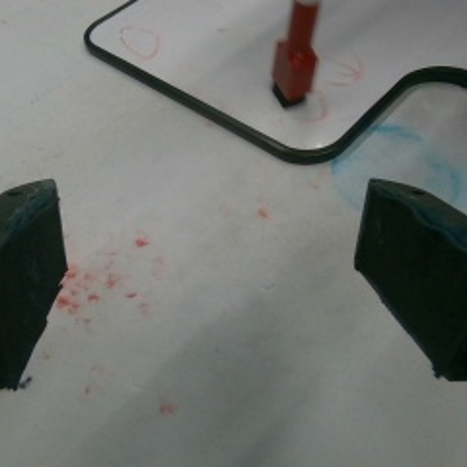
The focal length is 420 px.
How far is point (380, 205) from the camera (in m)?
0.10
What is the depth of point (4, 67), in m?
0.23
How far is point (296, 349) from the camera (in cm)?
12.6
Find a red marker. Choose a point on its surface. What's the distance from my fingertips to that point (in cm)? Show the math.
Where the fingertips would meet: pixel (207, 215), depth ≈ 10.8 cm
Red marker: pixel (296, 59), depth ≈ 16.3 cm
Ahead = object depth - fingertip depth = 16.3 - 10.8 = 5.5 cm
Right of the fingertips ≈ 3.7 cm
Down from the fingertips ≈ -6.3 cm
Total distance = √(ahead² + right² + down²) = √(5.5² + 3.7² + (-6.3)²) = 9.1 cm
